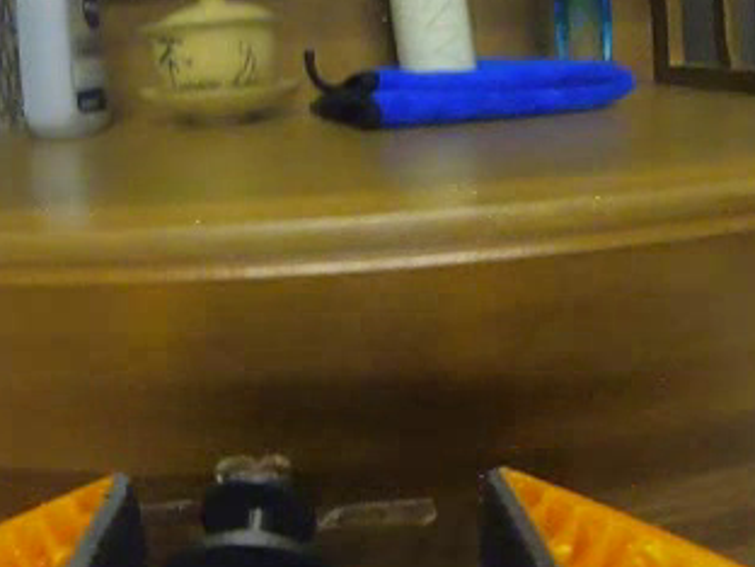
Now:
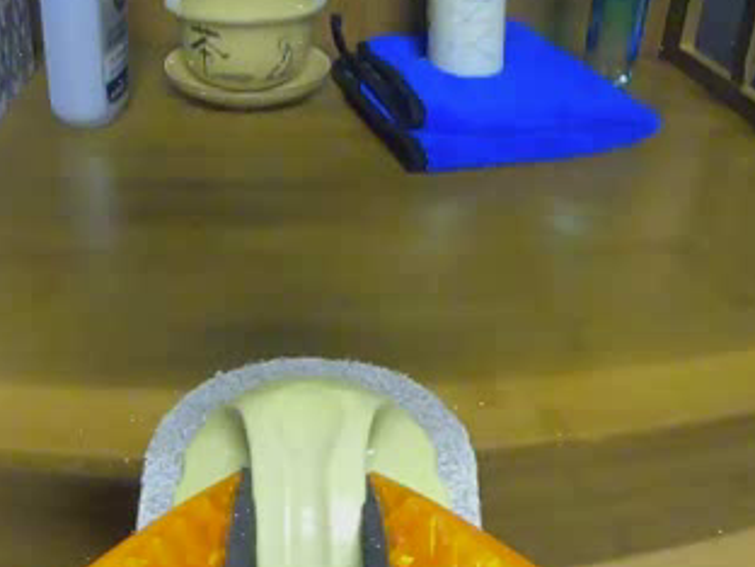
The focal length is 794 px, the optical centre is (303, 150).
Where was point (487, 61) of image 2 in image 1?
[456, 63]
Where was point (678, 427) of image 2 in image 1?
[669, 219]
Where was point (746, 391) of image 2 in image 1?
[753, 194]
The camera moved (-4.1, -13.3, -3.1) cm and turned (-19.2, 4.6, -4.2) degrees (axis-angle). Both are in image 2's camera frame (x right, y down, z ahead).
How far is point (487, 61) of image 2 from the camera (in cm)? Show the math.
Same point in image 1: (456, 63)
Lens distortion: too large to triangulate
Depth by eye ≈ 43.0 cm
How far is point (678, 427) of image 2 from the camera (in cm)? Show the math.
Same point in image 1: (669, 219)
Lens distortion: too large to triangulate
Depth by eye ≈ 21.1 cm
